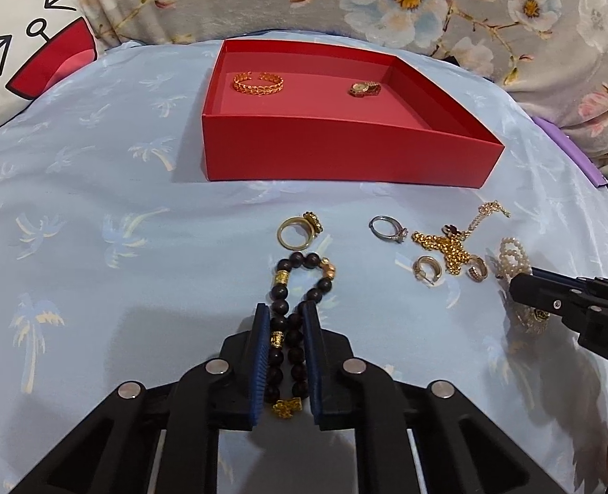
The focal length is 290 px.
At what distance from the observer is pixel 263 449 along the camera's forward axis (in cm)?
9.3

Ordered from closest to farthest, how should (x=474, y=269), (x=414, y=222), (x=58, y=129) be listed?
(x=474, y=269) → (x=414, y=222) → (x=58, y=129)

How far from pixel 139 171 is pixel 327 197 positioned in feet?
0.447

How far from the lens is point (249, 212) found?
16.9 cm

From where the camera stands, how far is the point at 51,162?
17.5 centimetres

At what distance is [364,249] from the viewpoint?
0.542 feet

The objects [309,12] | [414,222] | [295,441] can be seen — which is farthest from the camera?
[309,12]

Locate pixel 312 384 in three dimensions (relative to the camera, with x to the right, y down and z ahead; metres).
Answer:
(0.003, 0.040, 0.077)

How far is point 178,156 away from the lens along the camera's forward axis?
0.649 feet

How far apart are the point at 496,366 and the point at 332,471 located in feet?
0.343

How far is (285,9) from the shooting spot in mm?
399

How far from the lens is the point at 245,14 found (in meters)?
0.400

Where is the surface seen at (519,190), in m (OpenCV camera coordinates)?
(0.240, -0.059, 0.252)

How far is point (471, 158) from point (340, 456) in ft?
0.735

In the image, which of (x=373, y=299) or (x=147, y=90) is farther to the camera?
(x=147, y=90)

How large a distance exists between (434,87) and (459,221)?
0.182 meters

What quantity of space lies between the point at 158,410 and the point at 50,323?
0.098 m

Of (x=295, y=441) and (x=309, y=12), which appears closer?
(x=295, y=441)

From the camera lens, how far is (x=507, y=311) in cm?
15.0

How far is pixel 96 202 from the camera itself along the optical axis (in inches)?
6.12

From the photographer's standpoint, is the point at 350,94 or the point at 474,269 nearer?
the point at 474,269

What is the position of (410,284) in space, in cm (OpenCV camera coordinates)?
(6.0, 2.1, 15.4)

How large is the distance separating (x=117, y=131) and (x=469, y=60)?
0.689m
